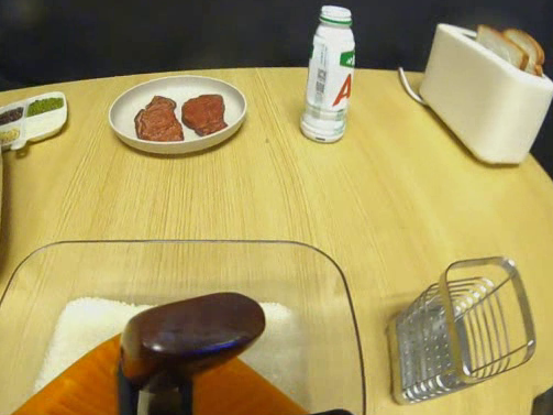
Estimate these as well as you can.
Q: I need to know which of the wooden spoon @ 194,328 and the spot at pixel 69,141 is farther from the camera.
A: The spot at pixel 69,141.
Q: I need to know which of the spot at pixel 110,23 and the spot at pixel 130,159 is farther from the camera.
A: The spot at pixel 110,23.
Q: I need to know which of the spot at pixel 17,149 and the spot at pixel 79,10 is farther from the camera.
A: The spot at pixel 79,10.
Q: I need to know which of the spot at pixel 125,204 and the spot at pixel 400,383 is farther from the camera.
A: The spot at pixel 125,204.
